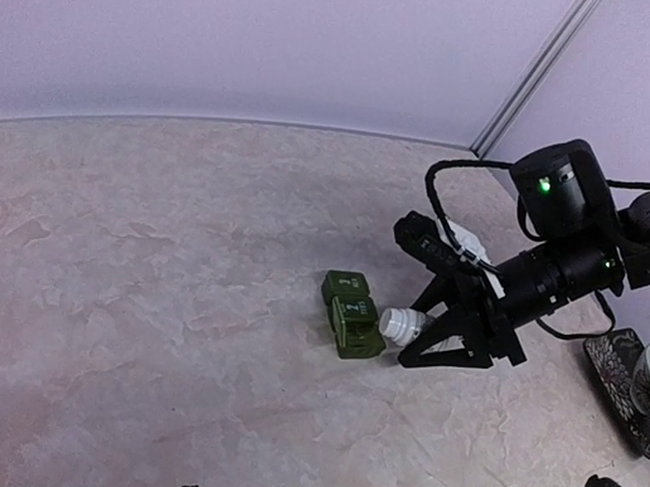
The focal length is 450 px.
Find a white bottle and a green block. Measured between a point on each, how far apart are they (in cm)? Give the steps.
White bottle: at (401, 324), depth ≈ 37.7 cm
Green block: at (339, 282), depth ≈ 41.8 cm
Offset across the image ≈ 6.7 cm
Depth offset = 41.8 − 37.7 = 4.1 cm
Total distance = √(offset across the image² + depth offset²) = √(6.7² + 4.1²) = 7.9 cm
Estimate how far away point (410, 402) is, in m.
0.397
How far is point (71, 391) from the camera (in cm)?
25.3
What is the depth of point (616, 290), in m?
0.354
